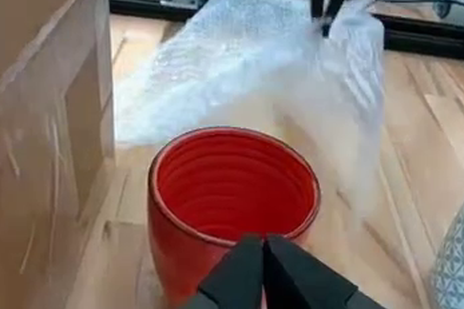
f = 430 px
The approach depth from the fingertips to the red mug at <233, 193> is about 15.1 cm.
